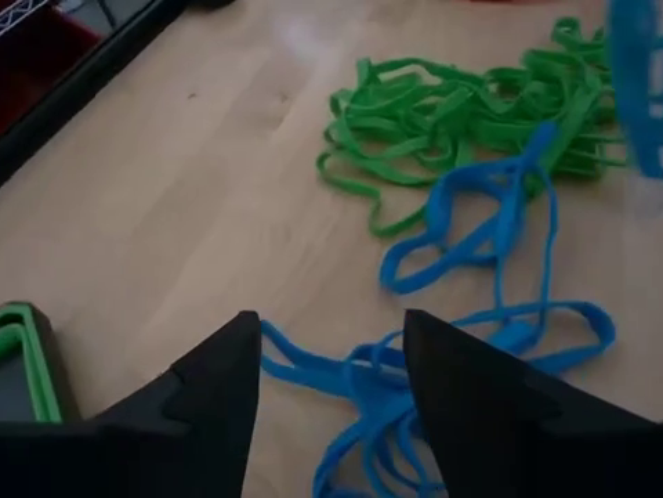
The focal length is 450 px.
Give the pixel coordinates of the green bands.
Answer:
(460, 116)

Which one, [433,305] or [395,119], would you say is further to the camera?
[395,119]

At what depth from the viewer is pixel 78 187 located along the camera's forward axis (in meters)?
0.259

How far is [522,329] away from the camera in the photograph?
158 mm

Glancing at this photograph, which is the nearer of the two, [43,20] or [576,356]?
[576,356]

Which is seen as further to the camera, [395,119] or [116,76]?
[116,76]

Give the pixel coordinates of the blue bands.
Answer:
[520, 335]

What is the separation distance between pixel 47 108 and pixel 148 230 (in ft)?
0.532

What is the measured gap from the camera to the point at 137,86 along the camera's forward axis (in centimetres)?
32.6

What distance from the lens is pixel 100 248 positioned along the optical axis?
0.223m

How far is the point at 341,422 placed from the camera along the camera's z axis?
150mm

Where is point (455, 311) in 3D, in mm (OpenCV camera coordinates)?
(45, 23, 169)

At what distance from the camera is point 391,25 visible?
31.0 centimetres

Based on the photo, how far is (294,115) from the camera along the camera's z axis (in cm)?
26.4

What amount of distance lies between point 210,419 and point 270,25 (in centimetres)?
34.7

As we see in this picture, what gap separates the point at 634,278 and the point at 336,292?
0.108 m

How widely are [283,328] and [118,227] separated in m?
0.117

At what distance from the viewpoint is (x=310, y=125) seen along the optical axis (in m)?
0.256

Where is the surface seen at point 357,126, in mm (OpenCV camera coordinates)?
(13, -62, 230)
